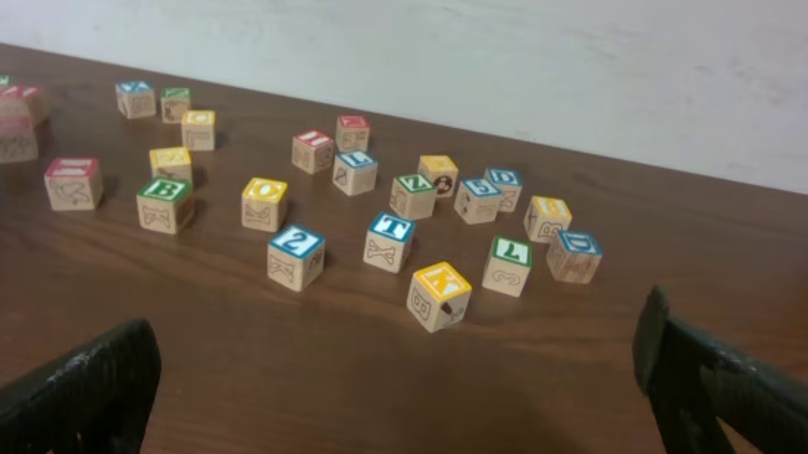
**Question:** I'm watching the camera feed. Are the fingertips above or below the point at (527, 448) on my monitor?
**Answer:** above

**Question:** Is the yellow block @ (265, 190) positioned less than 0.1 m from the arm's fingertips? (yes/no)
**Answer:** no

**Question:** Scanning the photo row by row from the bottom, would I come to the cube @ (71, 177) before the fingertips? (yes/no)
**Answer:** no

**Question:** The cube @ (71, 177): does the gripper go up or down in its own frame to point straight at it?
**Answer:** down

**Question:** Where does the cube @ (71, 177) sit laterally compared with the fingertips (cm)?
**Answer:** left by 24.4

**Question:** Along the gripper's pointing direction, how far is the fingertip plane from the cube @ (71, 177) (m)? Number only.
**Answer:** 0.255

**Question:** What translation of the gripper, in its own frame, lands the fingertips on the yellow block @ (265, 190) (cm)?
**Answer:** left by 10.2, down by 8.7, forward by 27.0

